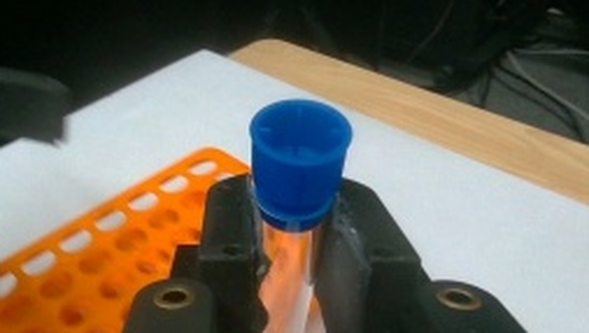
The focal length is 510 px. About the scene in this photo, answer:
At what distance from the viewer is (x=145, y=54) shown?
1280mm

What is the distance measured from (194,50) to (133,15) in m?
0.25

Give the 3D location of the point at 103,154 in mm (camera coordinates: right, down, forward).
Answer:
(-162, -10, 413)

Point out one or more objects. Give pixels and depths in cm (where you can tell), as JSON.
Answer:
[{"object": "blue cap", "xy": [299, 161], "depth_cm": 6.7}, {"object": "clear test tube", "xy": [285, 310]}]

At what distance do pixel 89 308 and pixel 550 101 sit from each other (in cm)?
166.4

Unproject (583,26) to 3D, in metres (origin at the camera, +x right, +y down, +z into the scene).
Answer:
(0.912, -0.443, 1.746)

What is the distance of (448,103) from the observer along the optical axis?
49.2cm

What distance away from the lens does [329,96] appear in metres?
0.51

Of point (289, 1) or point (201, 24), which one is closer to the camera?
point (201, 24)

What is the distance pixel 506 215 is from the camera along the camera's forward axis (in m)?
0.34

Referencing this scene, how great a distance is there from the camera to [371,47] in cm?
156.4

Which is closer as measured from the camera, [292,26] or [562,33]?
[292,26]

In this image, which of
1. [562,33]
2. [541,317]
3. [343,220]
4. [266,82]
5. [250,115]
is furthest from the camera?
[562,33]

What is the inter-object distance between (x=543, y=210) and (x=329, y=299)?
0.30m

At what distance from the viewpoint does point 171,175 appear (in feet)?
1.02

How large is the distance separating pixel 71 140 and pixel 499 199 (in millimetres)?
347

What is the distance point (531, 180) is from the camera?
402mm

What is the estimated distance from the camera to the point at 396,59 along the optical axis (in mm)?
1573
